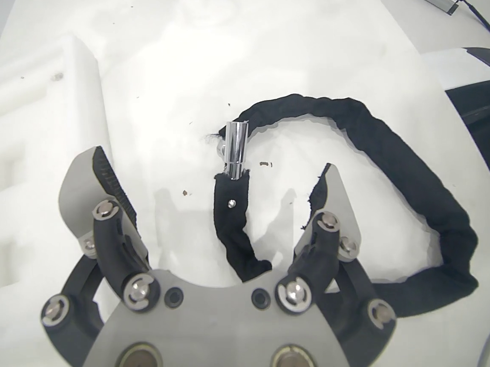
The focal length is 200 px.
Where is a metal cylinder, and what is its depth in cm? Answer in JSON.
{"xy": [235, 146], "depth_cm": 16.8}
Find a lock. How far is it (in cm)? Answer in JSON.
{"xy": [388, 138], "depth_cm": 16.7}
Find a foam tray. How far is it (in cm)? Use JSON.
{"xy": [25, 104], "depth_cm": 22.6}
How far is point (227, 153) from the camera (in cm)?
17.2
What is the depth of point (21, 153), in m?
0.204
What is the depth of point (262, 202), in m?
0.186
